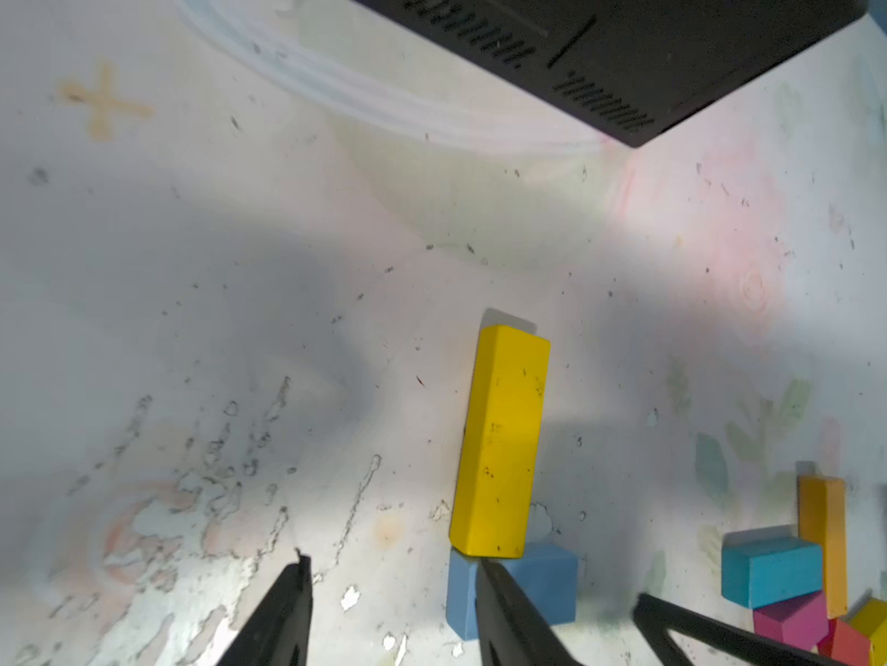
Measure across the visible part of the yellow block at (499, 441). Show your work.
Physical size ≈ 3.2 cm
Opposite edges: (464, 437), (537, 447)
Apparent size = √((537 − 464)² + (447 − 437)²) = 74 px
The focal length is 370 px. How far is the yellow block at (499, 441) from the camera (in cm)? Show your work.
Depth = focal length × physical size ÷ apparent size = 370 × 3.2 ÷ 74 = 16.0 cm
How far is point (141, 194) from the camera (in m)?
0.122
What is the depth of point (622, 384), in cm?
20.6
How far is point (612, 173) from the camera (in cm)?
20.9
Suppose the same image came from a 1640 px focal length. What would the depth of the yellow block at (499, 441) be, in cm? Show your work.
Depth = focal length × physical size ÷ apparent size = 1640 × 3.2 ÷ 74 = 70.9 cm
